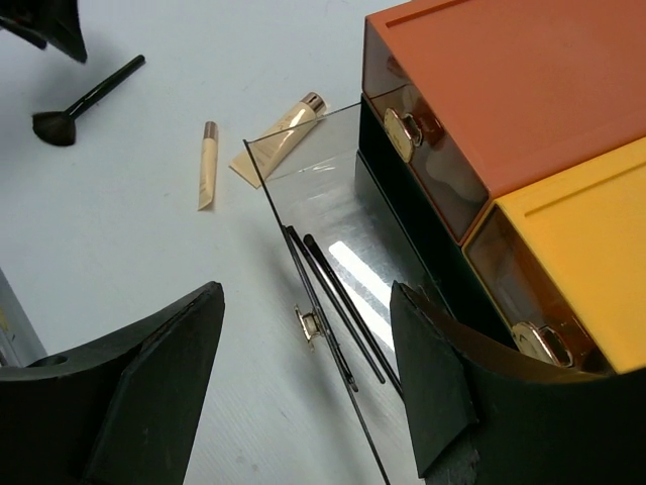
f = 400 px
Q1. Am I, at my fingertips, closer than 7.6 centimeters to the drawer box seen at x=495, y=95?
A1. no

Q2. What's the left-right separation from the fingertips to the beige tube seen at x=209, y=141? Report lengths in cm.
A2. left 14.4 centimeters

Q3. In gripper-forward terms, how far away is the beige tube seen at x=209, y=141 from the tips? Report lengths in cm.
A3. about 34.7 centimeters

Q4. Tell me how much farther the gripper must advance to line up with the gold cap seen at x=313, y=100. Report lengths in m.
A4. about 0.395 meters

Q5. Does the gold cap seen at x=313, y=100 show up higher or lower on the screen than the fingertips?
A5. higher

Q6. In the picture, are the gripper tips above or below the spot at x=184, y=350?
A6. above

